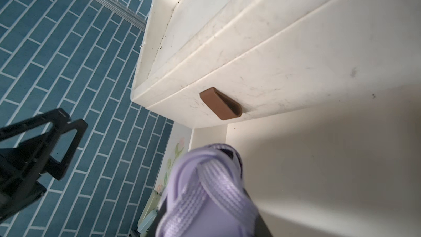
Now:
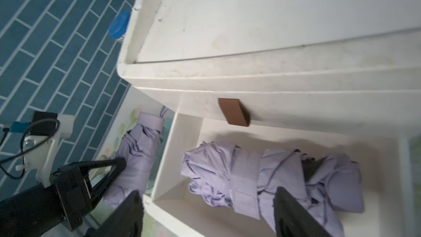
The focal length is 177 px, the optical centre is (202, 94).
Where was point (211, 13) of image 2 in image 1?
[187, 22]
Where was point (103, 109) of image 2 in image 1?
[154, 149]
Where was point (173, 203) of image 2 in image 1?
hidden
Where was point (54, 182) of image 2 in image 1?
moved
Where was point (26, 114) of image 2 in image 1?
[96, 160]
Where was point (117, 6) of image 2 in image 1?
hidden
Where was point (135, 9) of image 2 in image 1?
[141, 45]
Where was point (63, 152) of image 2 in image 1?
[124, 193]
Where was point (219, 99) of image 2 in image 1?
[200, 94]
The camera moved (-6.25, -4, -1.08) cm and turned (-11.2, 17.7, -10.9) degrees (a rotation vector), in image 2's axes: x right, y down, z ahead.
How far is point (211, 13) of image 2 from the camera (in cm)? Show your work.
Match in image 1: (187, 22)
Lens distortion: small, but non-square pixels can throw off triangulation
Estimated depth ≈ 17.3 cm
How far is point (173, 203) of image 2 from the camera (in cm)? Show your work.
Match in image 1: hidden, so can't triangulate
Estimated depth ≈ 24.7 cm
